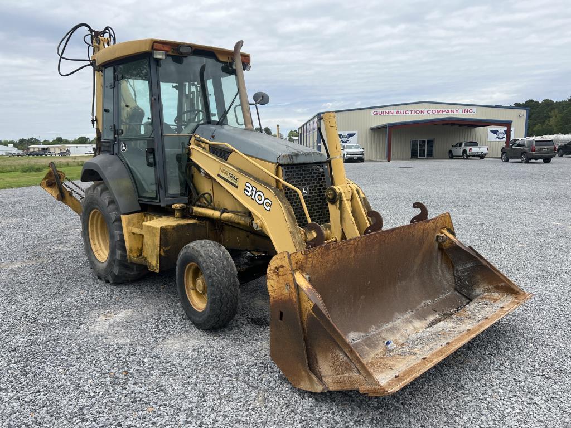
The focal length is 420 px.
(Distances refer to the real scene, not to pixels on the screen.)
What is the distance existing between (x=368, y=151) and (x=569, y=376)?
37.1 meters

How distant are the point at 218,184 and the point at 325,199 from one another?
3.80 feet

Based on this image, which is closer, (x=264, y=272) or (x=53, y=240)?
(x=264, y=272)

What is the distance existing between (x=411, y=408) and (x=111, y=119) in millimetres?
4676

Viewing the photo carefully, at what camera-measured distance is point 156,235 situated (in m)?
4.33

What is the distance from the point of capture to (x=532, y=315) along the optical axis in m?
4.11

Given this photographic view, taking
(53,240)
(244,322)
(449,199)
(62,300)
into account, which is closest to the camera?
(244,322)

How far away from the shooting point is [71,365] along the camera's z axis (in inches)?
131

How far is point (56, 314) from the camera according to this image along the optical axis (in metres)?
4.38

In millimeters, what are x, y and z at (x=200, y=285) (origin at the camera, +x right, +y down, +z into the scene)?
(-792, 667, 3871)

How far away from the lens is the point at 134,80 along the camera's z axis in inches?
189

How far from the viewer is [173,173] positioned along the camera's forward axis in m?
4.65

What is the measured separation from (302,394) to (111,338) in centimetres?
193

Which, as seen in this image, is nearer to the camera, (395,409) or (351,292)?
(395,409)

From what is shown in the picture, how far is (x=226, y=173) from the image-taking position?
4.15m

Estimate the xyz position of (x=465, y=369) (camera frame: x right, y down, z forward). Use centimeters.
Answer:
(136, 118, 314)

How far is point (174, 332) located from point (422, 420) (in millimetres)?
2297

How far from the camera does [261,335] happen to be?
377 cm

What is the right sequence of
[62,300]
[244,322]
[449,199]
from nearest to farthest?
[244,322]
[62,300]
[449,199]

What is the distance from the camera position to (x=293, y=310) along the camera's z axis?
2.85m

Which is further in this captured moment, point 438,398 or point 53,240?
point 53,240

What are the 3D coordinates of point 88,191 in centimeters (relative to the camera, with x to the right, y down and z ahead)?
(-257, -30, 544)

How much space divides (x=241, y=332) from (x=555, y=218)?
8257 mm
